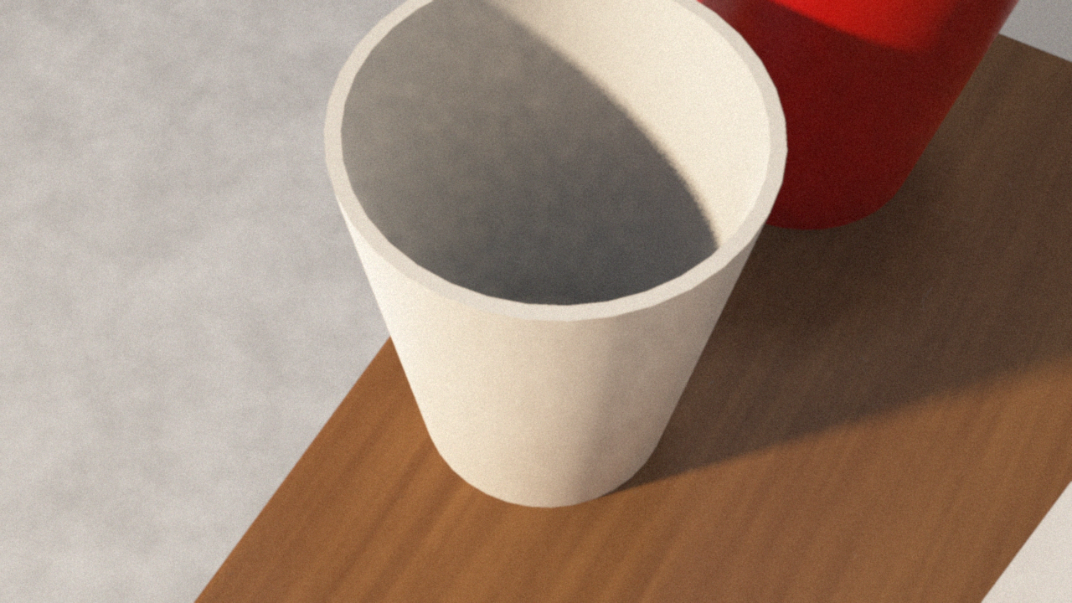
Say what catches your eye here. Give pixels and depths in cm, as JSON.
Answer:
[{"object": "cup", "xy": [554, 213], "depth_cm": 33.6}]

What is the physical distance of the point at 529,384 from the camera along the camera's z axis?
26.6 cm

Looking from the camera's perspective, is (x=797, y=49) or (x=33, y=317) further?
(x=33, y=317)

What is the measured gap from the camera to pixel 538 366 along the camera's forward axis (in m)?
0.258

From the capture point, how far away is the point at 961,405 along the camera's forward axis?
0.348 m

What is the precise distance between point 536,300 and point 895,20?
113 mm

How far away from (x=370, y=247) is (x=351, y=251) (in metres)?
1.151

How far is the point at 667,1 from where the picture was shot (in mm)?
281

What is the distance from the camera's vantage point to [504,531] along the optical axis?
0.328 m

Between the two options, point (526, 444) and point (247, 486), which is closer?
point (526, 444)

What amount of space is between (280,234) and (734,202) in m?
1.152

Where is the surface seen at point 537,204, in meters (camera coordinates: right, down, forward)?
(0.000, -0.022, 0.334)

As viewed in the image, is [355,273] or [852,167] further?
[355,273]

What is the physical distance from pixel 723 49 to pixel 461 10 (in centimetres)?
5.2

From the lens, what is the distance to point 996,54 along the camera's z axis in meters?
0.410

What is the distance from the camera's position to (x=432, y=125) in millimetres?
301

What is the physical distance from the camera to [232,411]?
1293mm

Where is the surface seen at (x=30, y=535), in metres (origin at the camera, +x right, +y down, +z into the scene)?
(-0.430, 0.199, 1.226)
